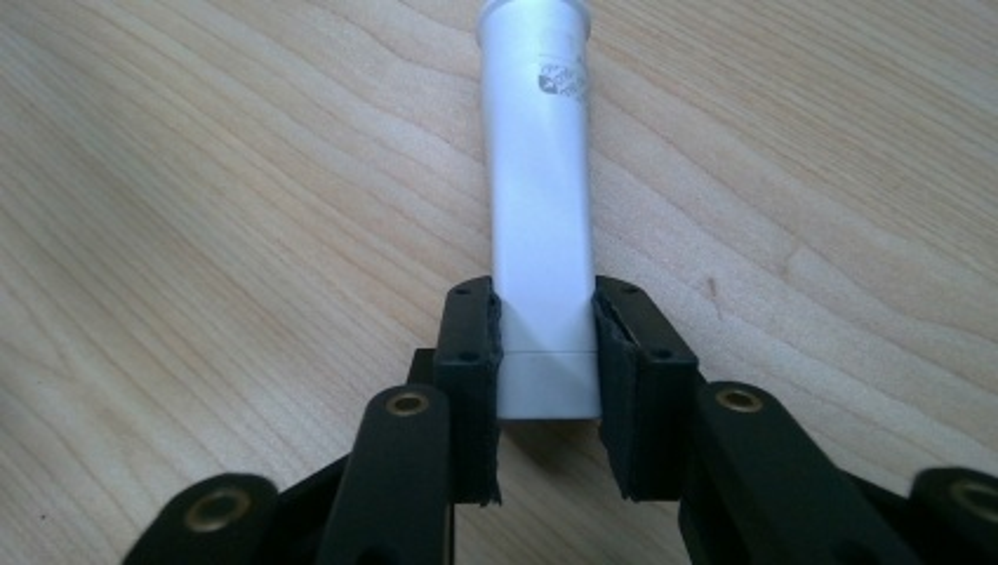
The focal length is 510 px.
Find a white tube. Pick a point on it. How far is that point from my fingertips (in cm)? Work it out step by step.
Where the fingertips would meet: pixel (538, 312), depth ≈ 11.2 cm
White tube: pixel (540, 201), depth ≈ 8.6 cm
Forward = object depth − fingertip depth = 8.6 − 11.2 = -2.6 cm
Right of the fingertips ≈ -0.2 cm
Down from the fingertips ≈ -2.0 cm
Straight-line distance = √(forward² + right² + down²) = √((-2.6)² + (-0.2)² + (-2.0)²) = 3.3 cm
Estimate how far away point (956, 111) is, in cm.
12.8
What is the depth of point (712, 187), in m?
0.123
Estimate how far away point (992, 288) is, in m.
0.116
